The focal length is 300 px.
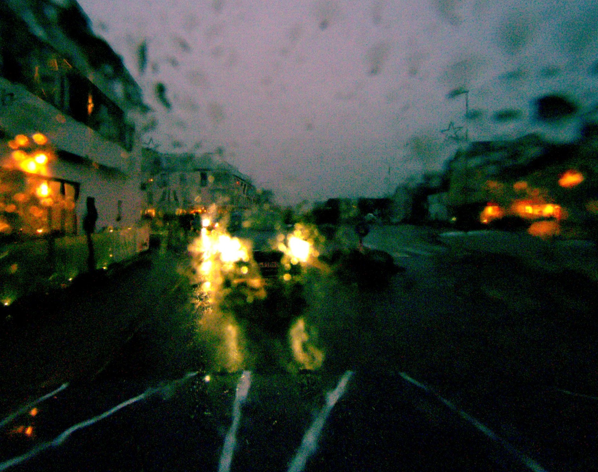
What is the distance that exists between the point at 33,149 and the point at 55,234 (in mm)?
3193

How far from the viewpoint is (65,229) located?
8868 mm

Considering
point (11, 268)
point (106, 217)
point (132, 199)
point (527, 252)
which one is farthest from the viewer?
point (132, 199)

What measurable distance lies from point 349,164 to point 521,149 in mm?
41591

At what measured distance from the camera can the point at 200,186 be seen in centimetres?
5055

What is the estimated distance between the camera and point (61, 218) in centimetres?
935

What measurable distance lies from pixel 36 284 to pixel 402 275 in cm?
791

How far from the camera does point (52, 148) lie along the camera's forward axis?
750cm

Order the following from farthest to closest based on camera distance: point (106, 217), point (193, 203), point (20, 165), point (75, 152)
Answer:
1. point (193, 203)
2. point (106, 217)
3. point (75, 152)
4. point (20, 165)

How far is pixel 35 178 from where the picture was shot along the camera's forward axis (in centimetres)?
687

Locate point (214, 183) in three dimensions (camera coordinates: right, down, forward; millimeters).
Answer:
(-13765, -8434, 46737)

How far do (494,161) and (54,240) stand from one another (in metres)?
51.2

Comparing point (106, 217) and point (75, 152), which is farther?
point (106, 217)

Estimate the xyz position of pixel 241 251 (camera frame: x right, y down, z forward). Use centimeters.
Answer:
(-123, 33, 621)

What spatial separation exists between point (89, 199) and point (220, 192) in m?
41.7

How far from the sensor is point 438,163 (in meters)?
62.8

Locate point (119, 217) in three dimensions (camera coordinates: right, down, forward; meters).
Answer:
(-8.11, -0.81, 12.48)

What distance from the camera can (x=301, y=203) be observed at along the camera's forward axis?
49.5m

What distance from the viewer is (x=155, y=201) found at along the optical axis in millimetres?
50646

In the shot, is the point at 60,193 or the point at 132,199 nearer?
the point at 60,193

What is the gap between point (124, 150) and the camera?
12.9 metres

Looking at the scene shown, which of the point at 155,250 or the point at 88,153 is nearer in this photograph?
the point at 88,153

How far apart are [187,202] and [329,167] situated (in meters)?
47.6
